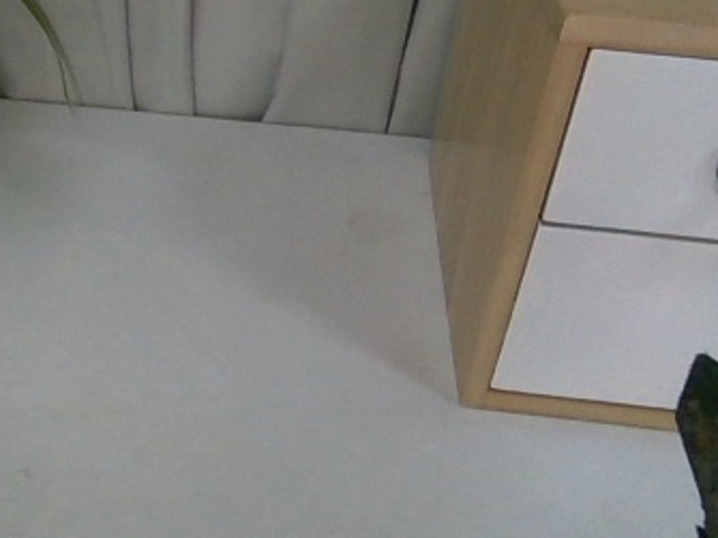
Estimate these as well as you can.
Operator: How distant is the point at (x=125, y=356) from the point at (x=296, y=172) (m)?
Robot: Roughly 0.228 m in a straight line.
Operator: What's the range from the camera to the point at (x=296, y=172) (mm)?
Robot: Its depth is about 625 mm.
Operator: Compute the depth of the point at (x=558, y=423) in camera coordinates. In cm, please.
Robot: Maybe 44.9 cm.
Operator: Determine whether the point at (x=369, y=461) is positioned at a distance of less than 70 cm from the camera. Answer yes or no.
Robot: yes
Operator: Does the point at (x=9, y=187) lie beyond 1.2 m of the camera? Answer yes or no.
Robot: no
